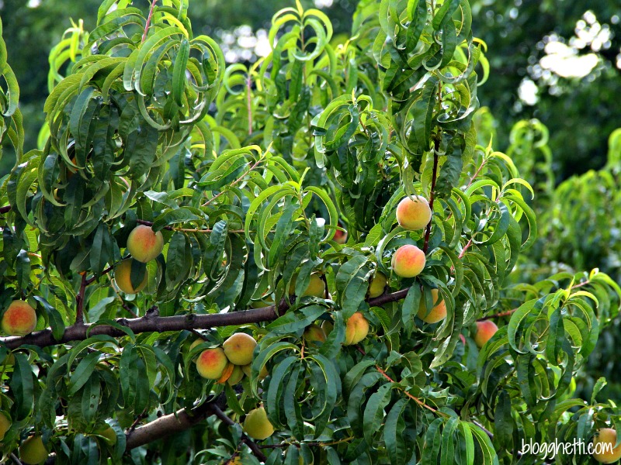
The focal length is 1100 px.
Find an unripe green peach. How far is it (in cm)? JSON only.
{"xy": [144, 243], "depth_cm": 167.7}
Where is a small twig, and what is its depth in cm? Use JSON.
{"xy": [81, 301], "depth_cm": 175.6}
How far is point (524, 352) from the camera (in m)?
1.736
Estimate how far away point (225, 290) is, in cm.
173.6
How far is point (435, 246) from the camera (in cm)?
169.4
